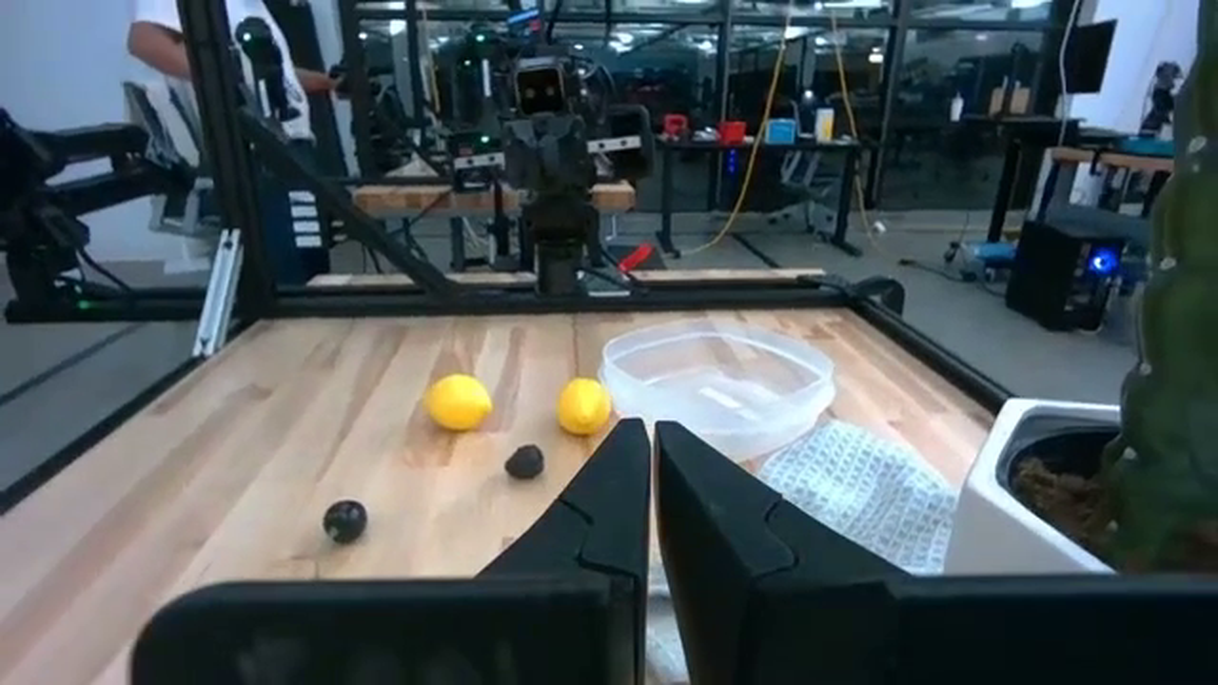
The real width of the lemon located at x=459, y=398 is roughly two inches.
